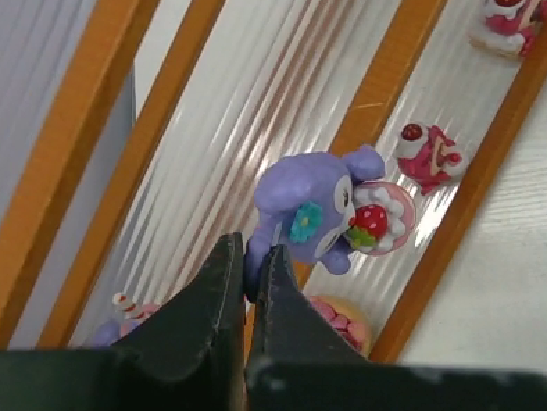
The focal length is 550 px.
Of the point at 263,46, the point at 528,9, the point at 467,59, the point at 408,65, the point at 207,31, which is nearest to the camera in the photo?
the point at 408,65

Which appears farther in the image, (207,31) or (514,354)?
(514,354)

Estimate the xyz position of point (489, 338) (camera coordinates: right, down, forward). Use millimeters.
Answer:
(152, 93, 384)

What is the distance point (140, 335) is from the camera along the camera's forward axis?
0.084 meters

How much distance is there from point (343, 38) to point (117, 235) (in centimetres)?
24.7

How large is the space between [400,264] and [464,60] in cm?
16.1

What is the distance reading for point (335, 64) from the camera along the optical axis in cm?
45.2

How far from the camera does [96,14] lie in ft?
0.564

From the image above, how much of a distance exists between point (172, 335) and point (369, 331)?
0.326 m

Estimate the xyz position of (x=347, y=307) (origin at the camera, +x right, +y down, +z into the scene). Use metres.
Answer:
(0.055, 0.075, 0.406)

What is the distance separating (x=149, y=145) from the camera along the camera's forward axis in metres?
0.323

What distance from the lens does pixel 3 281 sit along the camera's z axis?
0.600ft

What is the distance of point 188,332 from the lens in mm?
85

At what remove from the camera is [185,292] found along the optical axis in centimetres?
10.4

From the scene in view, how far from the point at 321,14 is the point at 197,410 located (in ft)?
1.450

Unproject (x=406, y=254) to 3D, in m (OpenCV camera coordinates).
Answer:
(0.099, 0.037, 0.411)

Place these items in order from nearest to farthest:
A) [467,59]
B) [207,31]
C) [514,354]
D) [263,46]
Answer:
[207,31]
[514,354]
[467,59]
[263,46]

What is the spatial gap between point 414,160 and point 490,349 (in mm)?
145

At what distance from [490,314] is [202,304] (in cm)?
33.7

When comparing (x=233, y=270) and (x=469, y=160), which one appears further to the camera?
(x=469, y=160)

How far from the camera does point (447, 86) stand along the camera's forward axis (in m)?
0.410

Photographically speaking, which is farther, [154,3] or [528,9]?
[528,9]

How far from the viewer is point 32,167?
180 mm
